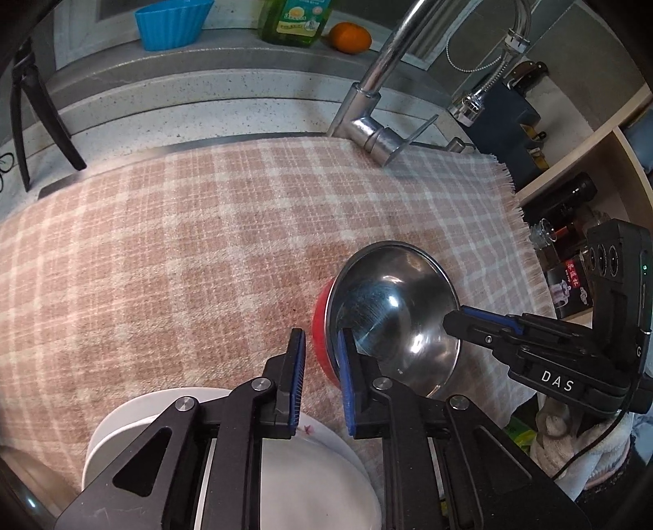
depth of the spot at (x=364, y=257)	15.1 cm
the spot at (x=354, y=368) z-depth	8.8 cm
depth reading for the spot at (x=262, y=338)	16.4 cm
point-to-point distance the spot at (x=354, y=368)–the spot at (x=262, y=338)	9.3 cm
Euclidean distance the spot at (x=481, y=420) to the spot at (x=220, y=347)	15.2 cm
